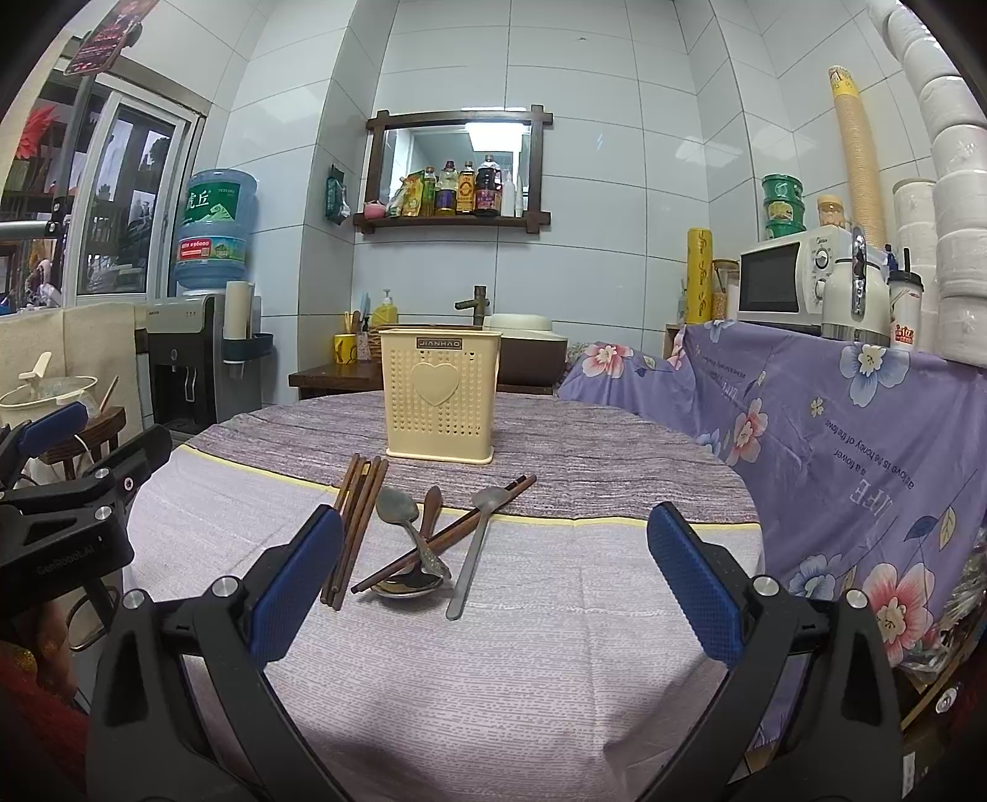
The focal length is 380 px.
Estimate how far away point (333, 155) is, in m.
1.074
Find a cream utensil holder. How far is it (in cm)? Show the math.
Position in the image: (440, 374)
Edges: (383, 390), (493, 398)
Apparent size = sqrt((493 - 383)^2 + (398 - 390)^2) = 110 px
Actual size: about 13.1 cm
Distance = focal length * actual size / apparent size = 380 * 13.1 / 110 = 45.3 cm
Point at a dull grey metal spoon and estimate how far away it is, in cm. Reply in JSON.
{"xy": [395, 508], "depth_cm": 31.2}
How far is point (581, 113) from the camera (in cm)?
122.3
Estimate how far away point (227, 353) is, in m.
0.872
